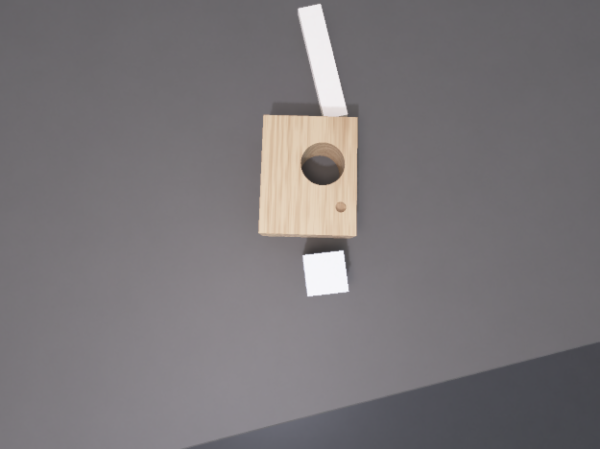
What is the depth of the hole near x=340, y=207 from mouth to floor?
around 5mm
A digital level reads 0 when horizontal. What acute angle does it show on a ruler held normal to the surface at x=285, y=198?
around 90°
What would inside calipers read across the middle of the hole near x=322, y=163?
around 42mm
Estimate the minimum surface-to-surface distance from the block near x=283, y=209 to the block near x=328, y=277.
around 14mm
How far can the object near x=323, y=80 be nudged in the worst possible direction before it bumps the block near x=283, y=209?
around 10mm
